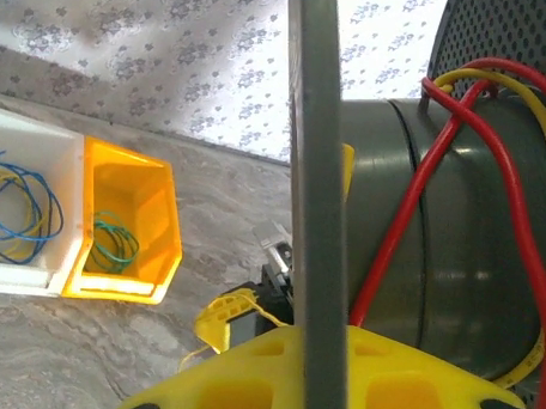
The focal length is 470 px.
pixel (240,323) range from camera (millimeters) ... 451
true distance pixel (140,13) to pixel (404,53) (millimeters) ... 450
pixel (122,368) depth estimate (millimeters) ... 555
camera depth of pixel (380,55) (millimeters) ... 784
